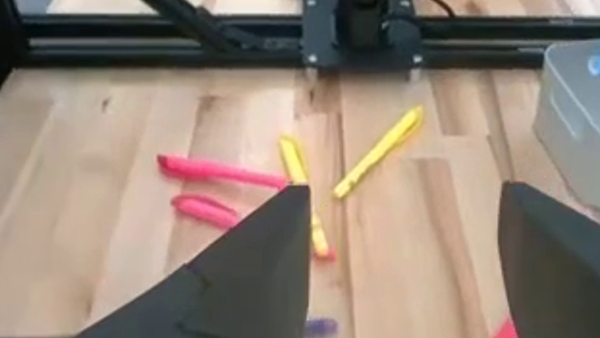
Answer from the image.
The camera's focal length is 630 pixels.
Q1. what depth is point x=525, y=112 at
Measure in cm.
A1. 60.1 centimeters

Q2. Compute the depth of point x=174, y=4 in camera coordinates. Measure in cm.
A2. 60.8 centimeters

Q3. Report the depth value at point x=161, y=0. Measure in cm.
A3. 60.3 centimeters

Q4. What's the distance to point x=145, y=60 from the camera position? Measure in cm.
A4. 65.4 centimeters

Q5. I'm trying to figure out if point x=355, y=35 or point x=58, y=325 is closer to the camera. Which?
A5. point x=58, y=325

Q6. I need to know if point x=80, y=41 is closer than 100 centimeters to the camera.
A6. yes

